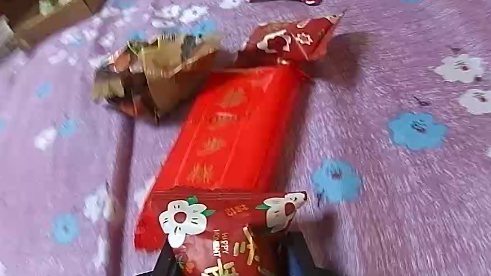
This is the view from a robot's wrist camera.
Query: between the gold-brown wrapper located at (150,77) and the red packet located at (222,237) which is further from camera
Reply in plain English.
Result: The more distant is the gold-brown wrapper.
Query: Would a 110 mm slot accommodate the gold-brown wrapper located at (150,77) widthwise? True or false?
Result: true
